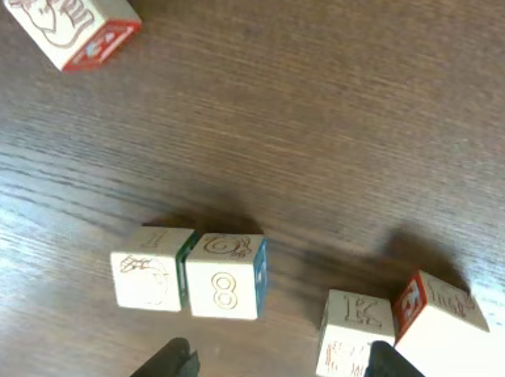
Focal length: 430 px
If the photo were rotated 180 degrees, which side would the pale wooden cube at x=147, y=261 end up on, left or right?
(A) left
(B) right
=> B
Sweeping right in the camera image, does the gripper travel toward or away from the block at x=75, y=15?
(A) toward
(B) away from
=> B
